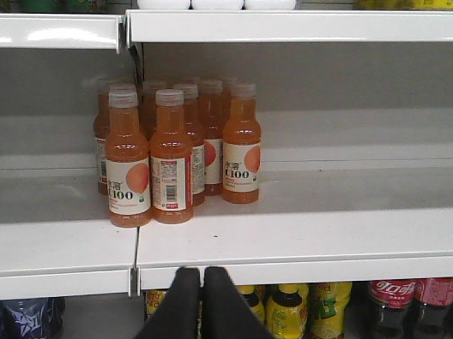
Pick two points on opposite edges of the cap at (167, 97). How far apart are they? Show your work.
True size ≈ 3.8 cm
Opposite edges: (155, 97), (183, 97)
Size in pixels = 183 − 155 = 28 px
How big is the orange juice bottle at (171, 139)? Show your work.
True size ≈ 19.9 cm
Opposite edges: (171, 89), (171, 223)
Size in pixels = 223 − 89 = 134 px
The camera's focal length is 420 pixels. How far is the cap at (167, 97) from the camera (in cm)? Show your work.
Distance = focal length × true size ÷ size in pixels = 420 × 3.8 ÷ 28 = 57.0 cm
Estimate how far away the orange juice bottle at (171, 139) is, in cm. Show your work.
Distance = focal length × true size ÷ size in pixels = 420 × 19.9 ÷ 134 = 62.4 cm
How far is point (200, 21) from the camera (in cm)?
43.1
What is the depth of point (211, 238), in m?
0.61
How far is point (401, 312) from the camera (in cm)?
77.7
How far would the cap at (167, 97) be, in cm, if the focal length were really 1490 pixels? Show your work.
Distance = focal length × true size ÷ size in pixels = 1490 × 3.8 ÷ 28 = 202.2 cm
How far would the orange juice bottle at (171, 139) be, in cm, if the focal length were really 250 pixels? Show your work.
Distance = focal length × true size ÷ size in pixels = 250 × 19.9 ÷ 134 = 37.1 cm
